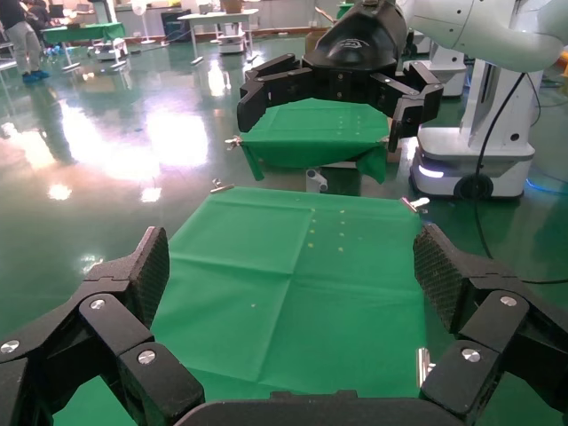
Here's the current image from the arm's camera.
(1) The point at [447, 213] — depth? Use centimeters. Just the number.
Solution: 219
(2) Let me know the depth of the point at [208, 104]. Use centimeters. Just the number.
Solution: 421
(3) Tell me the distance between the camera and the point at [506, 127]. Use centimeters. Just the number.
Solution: 204
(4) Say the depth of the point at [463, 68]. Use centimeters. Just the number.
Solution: 401
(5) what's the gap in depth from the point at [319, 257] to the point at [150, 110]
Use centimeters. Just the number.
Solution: 315
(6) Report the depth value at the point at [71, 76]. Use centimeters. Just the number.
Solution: 517
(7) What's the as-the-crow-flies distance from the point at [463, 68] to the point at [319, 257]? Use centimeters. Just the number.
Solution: 391
